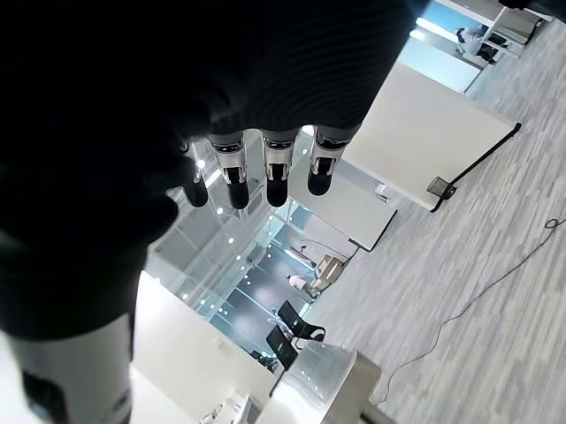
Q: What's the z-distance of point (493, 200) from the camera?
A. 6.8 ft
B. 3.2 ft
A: A
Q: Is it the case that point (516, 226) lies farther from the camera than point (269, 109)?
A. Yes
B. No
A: A
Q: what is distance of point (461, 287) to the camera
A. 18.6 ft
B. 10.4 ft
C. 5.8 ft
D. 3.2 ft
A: C
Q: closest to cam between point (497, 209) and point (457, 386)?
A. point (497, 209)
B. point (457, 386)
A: B
